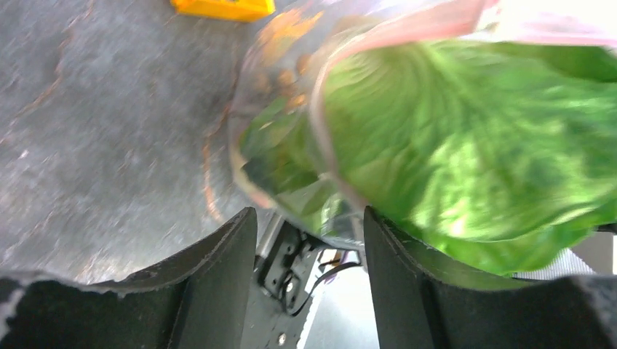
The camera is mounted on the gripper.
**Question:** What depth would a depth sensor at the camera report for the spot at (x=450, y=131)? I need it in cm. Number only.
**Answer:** 11.6

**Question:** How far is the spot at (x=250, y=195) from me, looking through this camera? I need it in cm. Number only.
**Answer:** 32.4

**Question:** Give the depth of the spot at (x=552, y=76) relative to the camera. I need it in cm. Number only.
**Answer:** 11.9

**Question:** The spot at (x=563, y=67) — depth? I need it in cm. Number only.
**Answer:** 12.1

